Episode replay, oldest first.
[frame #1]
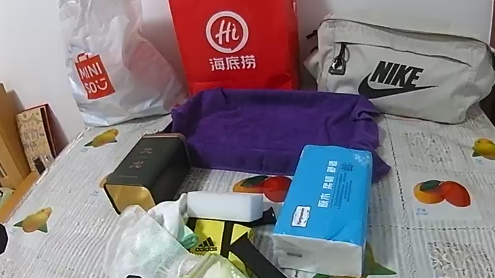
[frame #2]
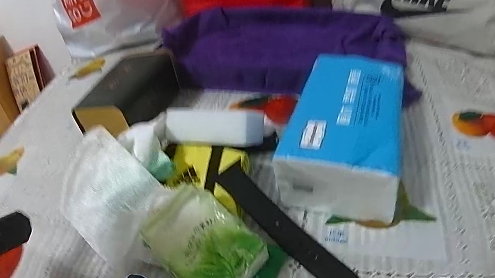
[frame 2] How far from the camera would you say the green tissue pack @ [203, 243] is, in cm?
20.0 cm.
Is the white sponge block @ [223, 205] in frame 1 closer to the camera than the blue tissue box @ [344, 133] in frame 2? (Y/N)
N.
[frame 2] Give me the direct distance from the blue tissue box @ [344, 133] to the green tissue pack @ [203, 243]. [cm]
12.2 cm.
